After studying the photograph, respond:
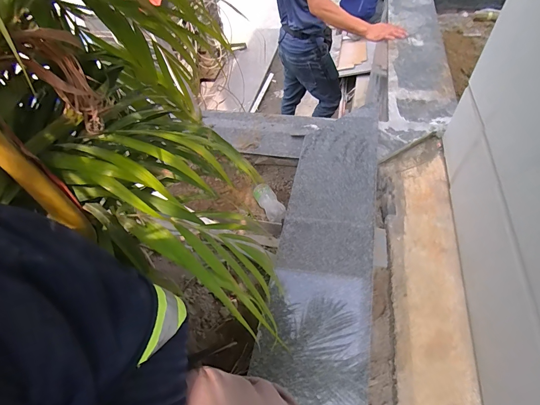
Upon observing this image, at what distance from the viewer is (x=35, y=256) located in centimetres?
14.6

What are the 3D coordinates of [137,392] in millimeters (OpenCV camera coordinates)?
(-103, 147, 236)

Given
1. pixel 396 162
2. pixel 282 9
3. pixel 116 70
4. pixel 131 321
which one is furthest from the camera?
pixel 282 9

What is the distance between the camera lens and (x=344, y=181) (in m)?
0.81

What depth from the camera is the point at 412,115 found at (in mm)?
1053

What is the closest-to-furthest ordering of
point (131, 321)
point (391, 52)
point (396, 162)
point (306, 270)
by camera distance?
point (131, 321)
point (306, 270)
point (396, 162)
point (391, 52)

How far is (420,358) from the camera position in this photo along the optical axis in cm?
61.5

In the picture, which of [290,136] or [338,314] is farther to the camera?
[290,136]

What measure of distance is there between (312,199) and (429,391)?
0.47 metres

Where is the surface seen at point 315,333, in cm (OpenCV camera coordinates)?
(8.8, 25.7, 59.6)

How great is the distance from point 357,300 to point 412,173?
493mm

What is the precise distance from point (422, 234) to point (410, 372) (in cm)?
33.4

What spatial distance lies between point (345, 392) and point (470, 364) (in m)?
0.27

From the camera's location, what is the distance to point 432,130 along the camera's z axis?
1000 mm

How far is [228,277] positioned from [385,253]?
561 millimetres

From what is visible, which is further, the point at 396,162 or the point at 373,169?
the point at 396,162

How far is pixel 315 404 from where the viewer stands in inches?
20.64

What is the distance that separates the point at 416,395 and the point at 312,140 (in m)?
0.68

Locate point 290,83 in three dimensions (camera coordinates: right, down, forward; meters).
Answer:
(0.140, -0.812, 2.083)

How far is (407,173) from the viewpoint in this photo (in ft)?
3.05

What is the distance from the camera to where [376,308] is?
0.74m

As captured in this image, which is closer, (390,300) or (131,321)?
(131,321)

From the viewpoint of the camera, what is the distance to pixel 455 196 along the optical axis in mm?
818
